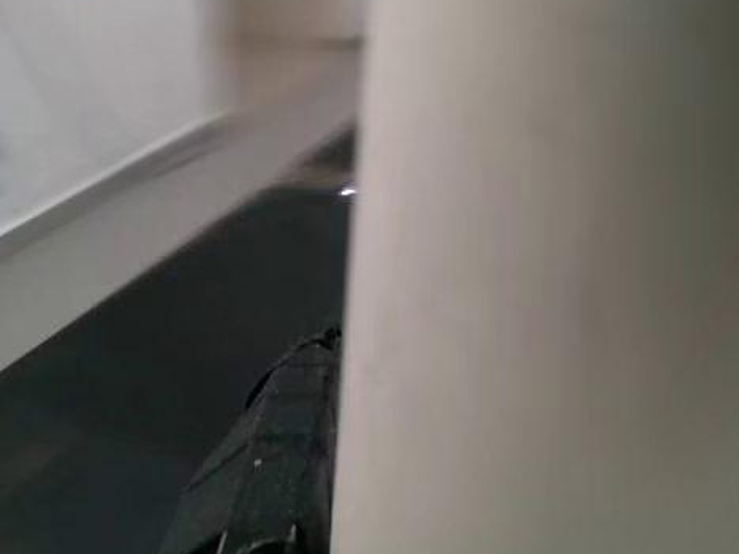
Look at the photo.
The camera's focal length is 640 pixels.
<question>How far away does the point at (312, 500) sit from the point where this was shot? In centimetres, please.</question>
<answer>6.4cm.</answer>
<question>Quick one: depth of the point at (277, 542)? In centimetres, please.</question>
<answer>6.0cm.</answer>
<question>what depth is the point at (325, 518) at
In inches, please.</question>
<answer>2.5in.</answer>
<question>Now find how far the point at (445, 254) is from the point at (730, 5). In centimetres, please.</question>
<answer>2.5cm.</answer>
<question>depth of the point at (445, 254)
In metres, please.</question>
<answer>0.049m.</answer>
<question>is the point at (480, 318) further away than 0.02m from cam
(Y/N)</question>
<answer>Y.</answer>
